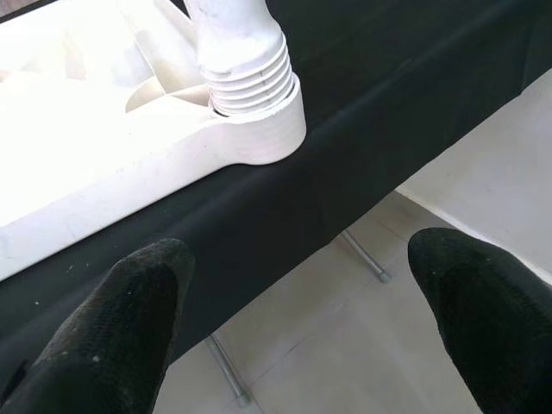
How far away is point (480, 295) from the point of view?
0.234ft

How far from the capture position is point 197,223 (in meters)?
0.247

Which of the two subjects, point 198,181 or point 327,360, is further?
point 327,360

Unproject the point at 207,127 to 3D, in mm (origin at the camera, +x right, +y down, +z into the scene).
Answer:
(-47, -53, 231)

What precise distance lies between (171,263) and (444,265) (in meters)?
0.065

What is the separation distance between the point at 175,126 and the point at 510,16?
312 mm

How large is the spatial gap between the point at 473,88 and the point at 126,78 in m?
0.337

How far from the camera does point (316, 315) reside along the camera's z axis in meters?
0.890

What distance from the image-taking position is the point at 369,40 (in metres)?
0.318

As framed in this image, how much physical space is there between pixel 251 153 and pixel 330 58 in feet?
0.451

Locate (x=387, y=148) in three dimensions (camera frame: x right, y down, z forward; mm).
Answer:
(97, -52, 311)

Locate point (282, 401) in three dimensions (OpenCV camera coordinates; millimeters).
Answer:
(9, 444, 802)

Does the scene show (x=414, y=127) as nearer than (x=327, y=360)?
Yes

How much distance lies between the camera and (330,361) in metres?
0.826

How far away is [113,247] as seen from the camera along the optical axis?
0.243 meters

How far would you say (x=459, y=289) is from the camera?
0.077m

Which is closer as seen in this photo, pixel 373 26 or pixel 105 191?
pixel 105 191

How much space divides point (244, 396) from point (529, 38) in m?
0.834

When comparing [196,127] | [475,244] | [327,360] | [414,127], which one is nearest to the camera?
[475,244]

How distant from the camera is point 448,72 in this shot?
30.3cm

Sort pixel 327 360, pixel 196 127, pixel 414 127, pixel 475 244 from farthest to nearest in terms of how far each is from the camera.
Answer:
pixel 327 360
pixel 414 127
pixel 196 127
pixel 475 244

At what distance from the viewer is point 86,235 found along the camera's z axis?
24.9cm
